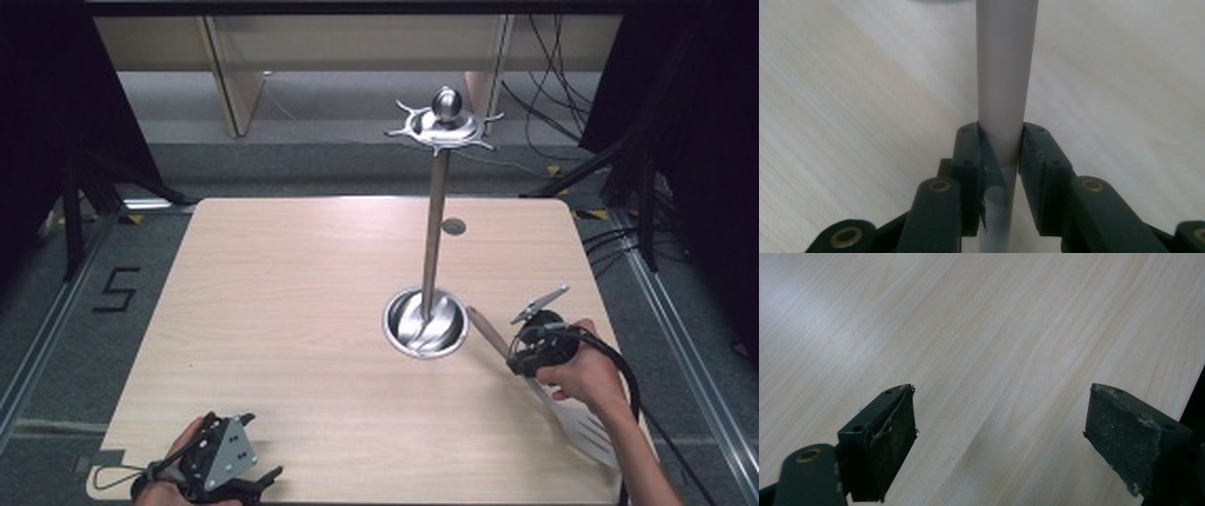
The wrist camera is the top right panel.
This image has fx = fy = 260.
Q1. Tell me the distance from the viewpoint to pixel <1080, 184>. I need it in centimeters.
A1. approx. 7.1 centimeters

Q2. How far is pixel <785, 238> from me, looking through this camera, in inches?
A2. approx. 5.5 inches

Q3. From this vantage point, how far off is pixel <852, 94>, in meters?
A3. approx. 0.147 meters

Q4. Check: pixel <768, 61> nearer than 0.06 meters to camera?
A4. nope

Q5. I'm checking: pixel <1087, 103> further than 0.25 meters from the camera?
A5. nope

